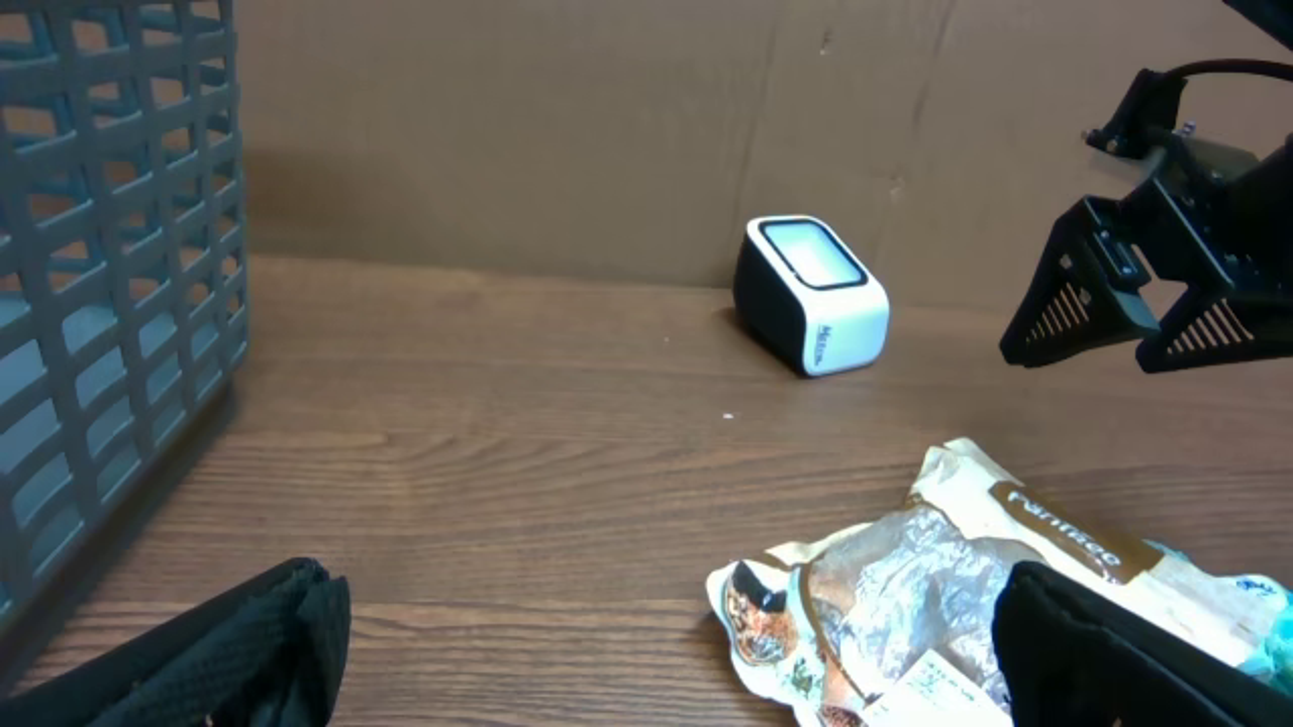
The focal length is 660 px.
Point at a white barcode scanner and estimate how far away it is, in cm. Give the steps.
Location: (811, 295)
Edge pixels: (746, 229), (865, 364)
Apparent size = √((865 − 746)² + (364 − 229)²) = 180 px
Physical size ≈ 14.5 cm
Distance from the camera = focal length × physical size ÷ apparent size = 660 × 14.5 ÷ 180 = 53.2 cm
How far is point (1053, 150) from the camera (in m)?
0.602
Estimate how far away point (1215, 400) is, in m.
0.570
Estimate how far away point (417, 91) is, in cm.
54.3
